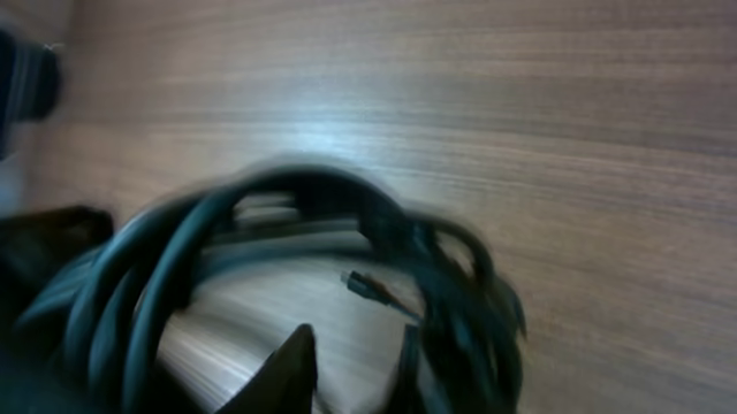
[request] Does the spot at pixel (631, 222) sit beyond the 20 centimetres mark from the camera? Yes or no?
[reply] yes
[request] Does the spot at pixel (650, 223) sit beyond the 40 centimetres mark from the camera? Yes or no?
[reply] no
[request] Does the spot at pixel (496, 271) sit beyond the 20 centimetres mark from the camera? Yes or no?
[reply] yes
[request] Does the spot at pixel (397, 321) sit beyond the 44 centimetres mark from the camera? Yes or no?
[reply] no
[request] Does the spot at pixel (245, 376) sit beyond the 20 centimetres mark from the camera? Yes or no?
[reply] yes
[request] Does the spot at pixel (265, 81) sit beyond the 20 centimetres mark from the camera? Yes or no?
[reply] yes
